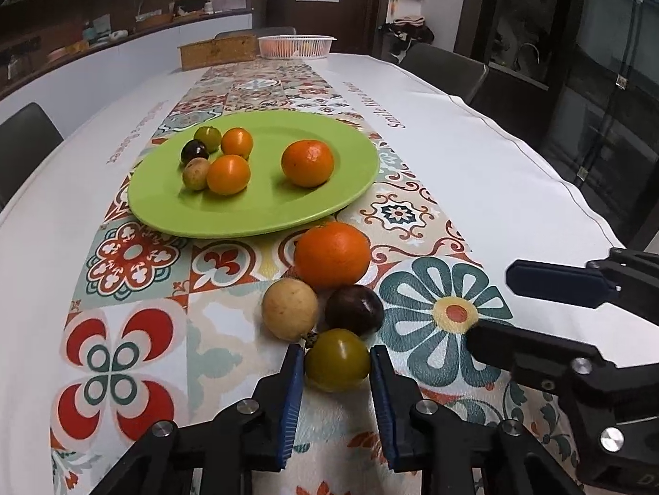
How wide is the small tan-brown round fruit at (288, 302), for grasping purposes? In cm, please.
Answer:
2.8 cm.
Please tell me the depth of the small tan-brown round fruit at (288, 302) as seen from the camera. In cm, please.
Answer:
12.8 cm.
How far from the wicker box at (226, 50) is the white basket at (286, 45)? In cm, please.
Answer:
20.0 cm.
Any idea how far the green plate at (265, 213) is from the small tan-brown round fruit at (288, 302)? In cm, please.
Answer:
7.6 cm.
In terms of distance to the camera, which is greater: the green plate or the wicker box?
Answer:
The wicker box.
